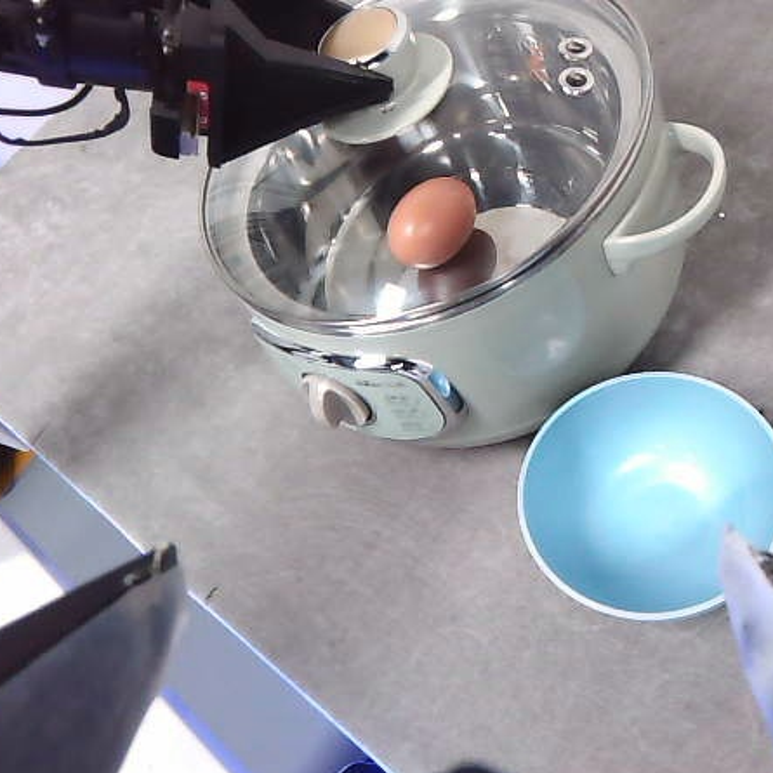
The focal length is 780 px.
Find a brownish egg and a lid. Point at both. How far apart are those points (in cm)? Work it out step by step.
Brownish egg: pixel (433, 223), depth ~ 43.2 cm
Lid: pixel (534, 158), depth ~ 47.7 cm
Gap across the image ~ 7.8 cm
Depth gap = 47.7 - 43.2 = 4.5 cm
Total distance = sqrt(gap across the image**2 + depth gap**2) = sqrt(7.8**2 + 4.5**2) = 9.0 cm
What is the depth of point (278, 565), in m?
0.461
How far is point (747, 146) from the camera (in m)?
0.491
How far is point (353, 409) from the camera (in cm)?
38.7
